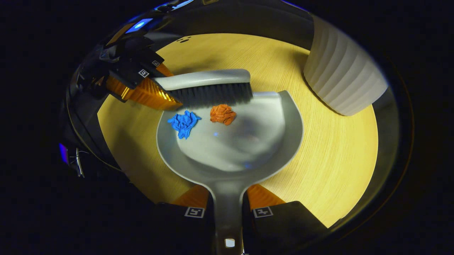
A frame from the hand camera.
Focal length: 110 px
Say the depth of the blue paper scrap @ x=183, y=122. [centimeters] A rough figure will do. 17 centimeters
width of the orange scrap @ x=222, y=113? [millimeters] 38 millimeters
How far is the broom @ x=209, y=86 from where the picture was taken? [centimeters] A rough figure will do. 14 centimeters
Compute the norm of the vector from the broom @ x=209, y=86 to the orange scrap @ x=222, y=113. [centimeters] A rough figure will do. 5 centimeters
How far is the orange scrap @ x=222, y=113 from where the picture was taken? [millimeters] 163 millimeters
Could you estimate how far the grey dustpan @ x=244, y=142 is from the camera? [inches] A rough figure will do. 6 inches
